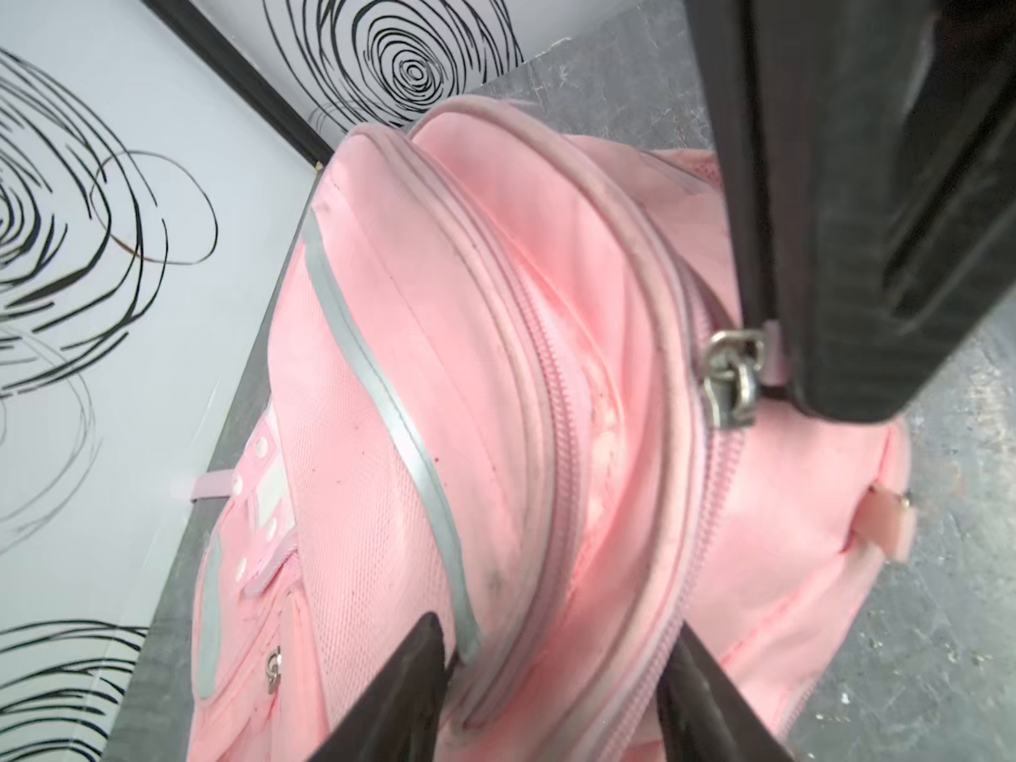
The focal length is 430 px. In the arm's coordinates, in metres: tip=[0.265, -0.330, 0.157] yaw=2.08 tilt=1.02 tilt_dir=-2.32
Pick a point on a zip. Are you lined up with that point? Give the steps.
Zip: at (435, 188)
Where the gripper would land, going straight down: (680, 627)
Error right in the image ≈ -0.010 m
Error up in the image ≈ 0.094 m
Image right, in the arm's axes = (cos(yaw), sin(yaw)) = (cos(2.08), sin(2.08)) = (-0.487, 0.873)
Image up, in the arm's axes = (-sin(yaw), cos(yaw)) = (-0.873, -0.487)
Move = error right · image right + error up · image up = -0.010 · (-0.487, 0.873) + 0.094 · (-0.873, -0.487) = (-0.077, -0.055) m
Goal = tip + move = (0.265, -0.330) + (-0.077, -0.055) = (0.188, -0.385) m
Length of the move = √((-0.077)² + (-0.055)²) = 0.095 m
Lined up (within 0.02 m)? 0.095 ≥ 0.02, so no
